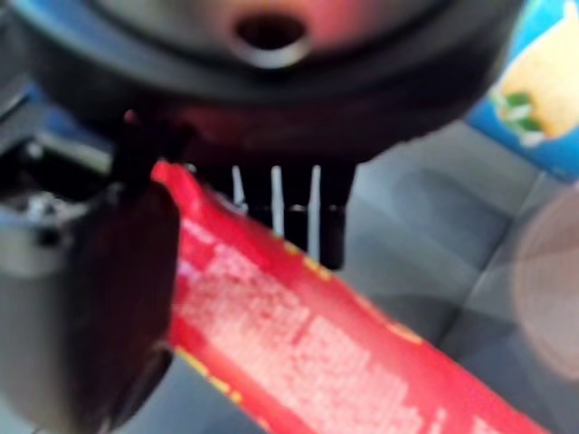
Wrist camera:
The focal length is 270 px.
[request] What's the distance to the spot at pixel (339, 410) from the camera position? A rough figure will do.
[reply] around 89mm
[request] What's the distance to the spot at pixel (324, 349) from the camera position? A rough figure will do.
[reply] around 89mm
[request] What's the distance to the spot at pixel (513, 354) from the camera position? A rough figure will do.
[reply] around 150mm
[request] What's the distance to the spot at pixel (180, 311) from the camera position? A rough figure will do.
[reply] around 93mm
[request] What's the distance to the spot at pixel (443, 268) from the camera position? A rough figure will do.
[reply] around 236mm
